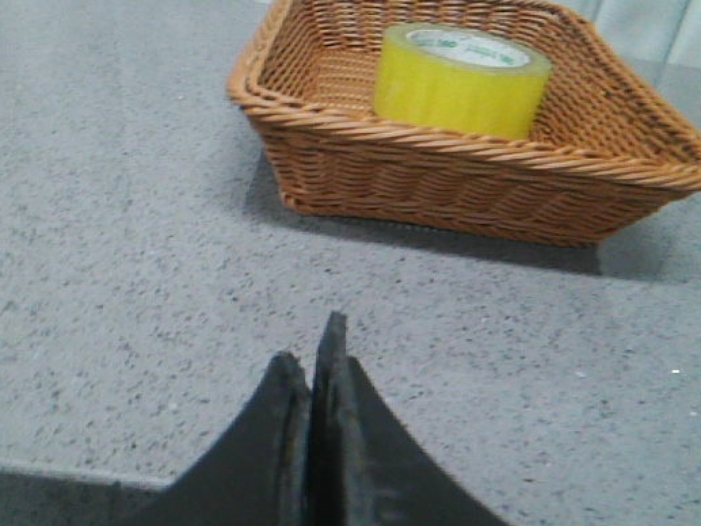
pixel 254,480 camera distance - 0.07 metres
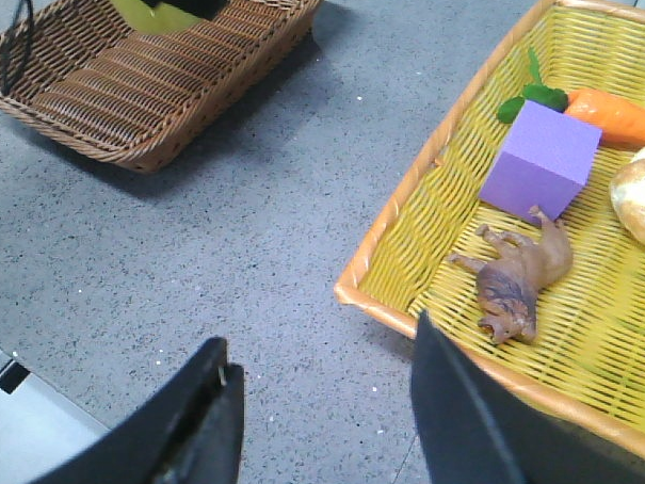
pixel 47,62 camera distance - 0.54 metres
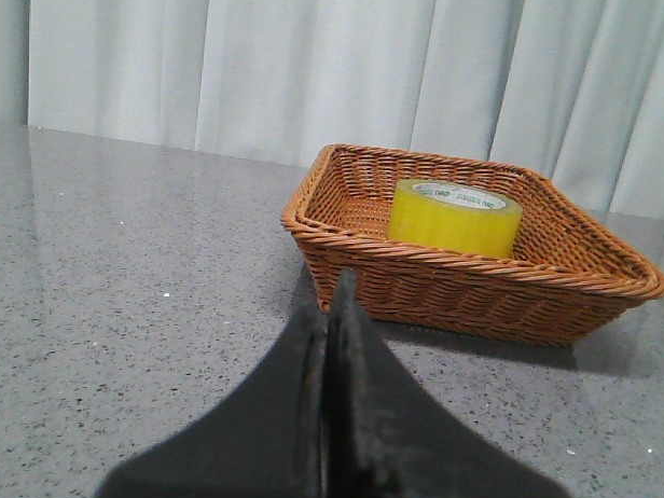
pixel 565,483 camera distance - 0.24 metres
